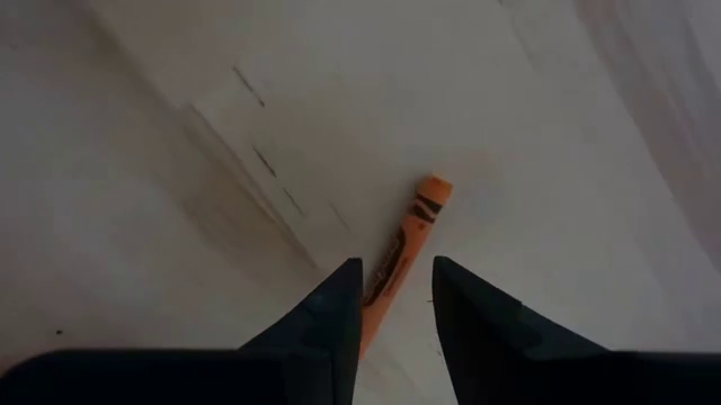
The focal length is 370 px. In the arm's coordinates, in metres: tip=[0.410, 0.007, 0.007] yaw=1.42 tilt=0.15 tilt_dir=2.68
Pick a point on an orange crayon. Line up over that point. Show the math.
Orange crayon: pixel (408, 230)
Going straight down, the gripper lands at: (396, 256)
Gap right in the picture: about 0.004 m
Gap up in the picture: about 0.009 m
Picture right, in the arm's axes = (cos(yaw), sin(yaw)) = (cos(1.42), sin(1.42)) = (0.150, 0.989)
Picture up, in the arm's axes = (-sin(yaw), cos(yaw)) = (-0.989, 0.150)
Move = gap right * picture right + gap up * picture up = 0.004 * (0.150, 0.989) + 0.009 * (-0.989, 0.150) = (-0.008, 0.005) m
Target = tip + move = (0.410, 0.007) + (-0.008, 0.005) = (0.402, 0.012) m
Distance to move = sqrt((-0.008)^2 + 0.005^2) = 0.009 m
Lined up to begin with (within 0.02 m)? 0.009 < 0.02, so yes
